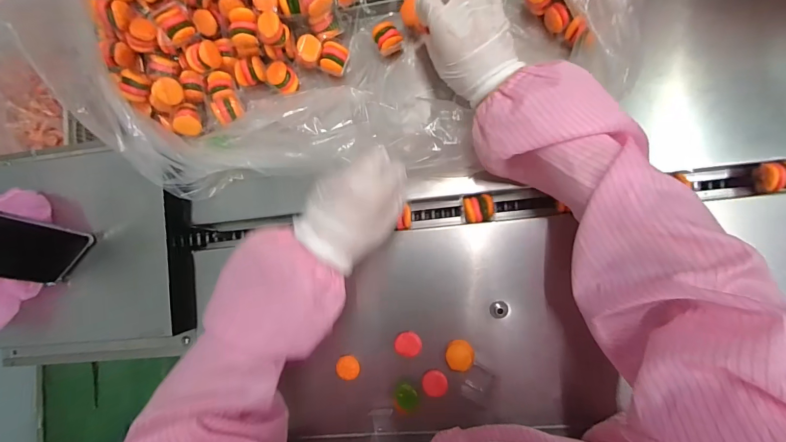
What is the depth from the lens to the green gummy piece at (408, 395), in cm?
40.4
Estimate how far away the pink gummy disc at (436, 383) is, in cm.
41.1
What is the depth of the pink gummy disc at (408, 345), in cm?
41.4
